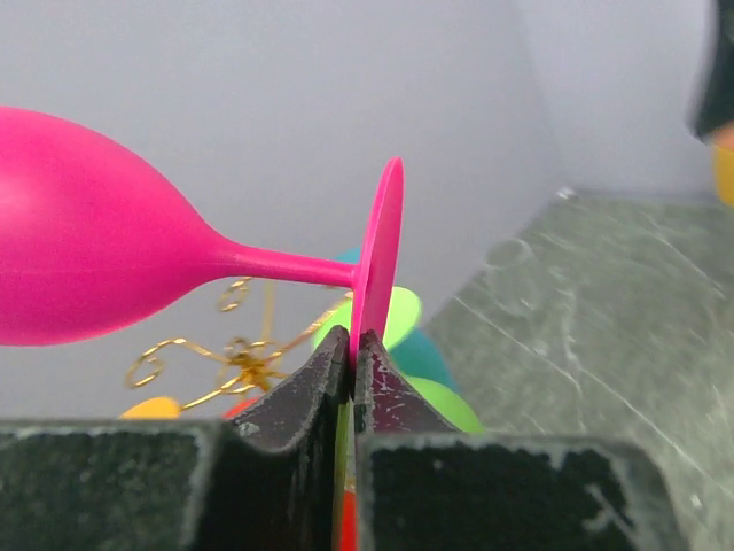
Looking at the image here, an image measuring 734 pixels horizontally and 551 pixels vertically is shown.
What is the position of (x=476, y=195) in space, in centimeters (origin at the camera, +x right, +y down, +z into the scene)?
(20.0, -14.5, 89.9)

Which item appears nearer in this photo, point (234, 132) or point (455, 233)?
point (234, 132)

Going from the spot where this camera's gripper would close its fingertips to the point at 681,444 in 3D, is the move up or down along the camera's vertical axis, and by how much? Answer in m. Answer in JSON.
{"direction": "down", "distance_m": 0.158}

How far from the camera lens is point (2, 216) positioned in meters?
0.124

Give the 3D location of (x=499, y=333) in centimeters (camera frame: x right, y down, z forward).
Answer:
(20.6, 9.0, 76.5)

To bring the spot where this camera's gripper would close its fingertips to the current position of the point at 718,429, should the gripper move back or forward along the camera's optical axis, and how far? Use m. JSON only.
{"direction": "forward", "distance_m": 0.349}

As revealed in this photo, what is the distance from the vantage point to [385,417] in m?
0.082

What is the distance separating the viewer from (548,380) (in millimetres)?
651

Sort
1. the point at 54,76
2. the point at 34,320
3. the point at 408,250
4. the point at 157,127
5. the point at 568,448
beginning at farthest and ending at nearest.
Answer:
the point at 408,250 → the point at 157,127 → the point at 54,76 → the point at 34,320 → the point at 568,448

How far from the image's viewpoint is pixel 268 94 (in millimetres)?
664

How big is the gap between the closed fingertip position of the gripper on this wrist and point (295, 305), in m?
0.603

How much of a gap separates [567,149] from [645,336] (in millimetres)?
487

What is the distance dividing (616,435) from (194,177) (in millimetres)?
591

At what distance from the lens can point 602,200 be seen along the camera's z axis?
929 mm

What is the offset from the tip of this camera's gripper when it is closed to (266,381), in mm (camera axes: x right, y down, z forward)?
(-77, 66, 245)

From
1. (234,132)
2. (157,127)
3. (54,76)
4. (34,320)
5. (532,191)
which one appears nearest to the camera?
(34,320)

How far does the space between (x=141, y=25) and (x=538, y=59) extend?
2.222ft

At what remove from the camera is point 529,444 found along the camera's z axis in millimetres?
33

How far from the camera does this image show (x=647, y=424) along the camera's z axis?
1.768 ft

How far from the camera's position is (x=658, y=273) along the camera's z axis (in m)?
0.711

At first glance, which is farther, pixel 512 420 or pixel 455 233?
pixel 455 233

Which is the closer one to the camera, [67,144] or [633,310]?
[67,144]

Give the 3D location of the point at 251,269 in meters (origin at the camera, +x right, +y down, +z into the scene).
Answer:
(-0.036, -0.002, 0.157)

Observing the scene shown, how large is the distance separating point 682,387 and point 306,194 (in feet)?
1.764

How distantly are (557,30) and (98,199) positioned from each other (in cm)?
91.0

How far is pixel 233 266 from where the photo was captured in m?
0.156

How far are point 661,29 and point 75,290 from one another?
0.868 meters
